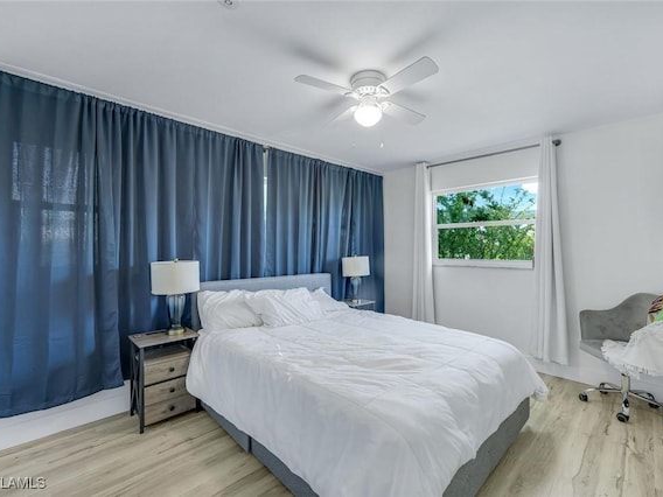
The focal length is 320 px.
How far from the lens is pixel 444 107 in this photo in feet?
9.15

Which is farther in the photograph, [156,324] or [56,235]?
[156,324]

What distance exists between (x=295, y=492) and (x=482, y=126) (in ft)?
11.3

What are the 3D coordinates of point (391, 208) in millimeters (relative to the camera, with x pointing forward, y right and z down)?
(5108, 977, -650)

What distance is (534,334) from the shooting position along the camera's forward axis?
3513 millimetres

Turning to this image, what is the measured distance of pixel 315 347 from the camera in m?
2.32

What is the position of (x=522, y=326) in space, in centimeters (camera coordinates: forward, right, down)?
(368, 225, 91)

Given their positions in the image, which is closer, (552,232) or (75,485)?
(75,485)

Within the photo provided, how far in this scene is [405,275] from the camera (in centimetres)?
488

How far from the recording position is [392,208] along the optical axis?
5092 mm

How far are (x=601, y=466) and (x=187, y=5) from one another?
3.61 m

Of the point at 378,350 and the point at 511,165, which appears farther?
the point at 511,165

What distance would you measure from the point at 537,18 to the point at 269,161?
2.79 meters

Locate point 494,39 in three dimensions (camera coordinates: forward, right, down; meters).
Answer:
(1.85, 0.96, -1.24)

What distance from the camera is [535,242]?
353cm

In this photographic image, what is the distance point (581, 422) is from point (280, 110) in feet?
11.9

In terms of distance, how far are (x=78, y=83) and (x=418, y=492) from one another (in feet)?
10.9

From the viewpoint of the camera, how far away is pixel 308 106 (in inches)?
110

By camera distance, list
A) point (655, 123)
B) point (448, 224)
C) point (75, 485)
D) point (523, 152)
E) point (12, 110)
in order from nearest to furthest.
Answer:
point (75, 485) < point (12, 110) < point (655, 123) < point (523, 152) < point (448, 224)

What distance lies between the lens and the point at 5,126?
223cm

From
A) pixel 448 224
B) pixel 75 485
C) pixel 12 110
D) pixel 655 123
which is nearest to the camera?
pixel 75 485

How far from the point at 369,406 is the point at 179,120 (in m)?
2.98

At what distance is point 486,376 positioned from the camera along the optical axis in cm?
185
